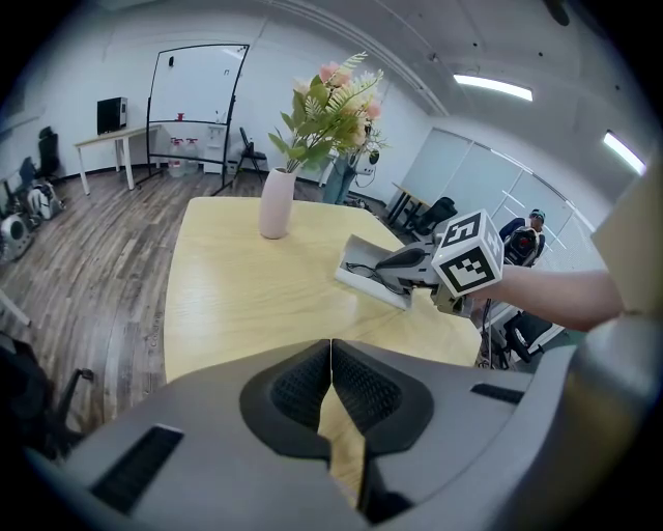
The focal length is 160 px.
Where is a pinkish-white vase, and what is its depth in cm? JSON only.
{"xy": [276, 201], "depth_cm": 25.0}
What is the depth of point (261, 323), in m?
0.18
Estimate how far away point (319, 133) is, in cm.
18.9
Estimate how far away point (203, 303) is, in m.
0.17
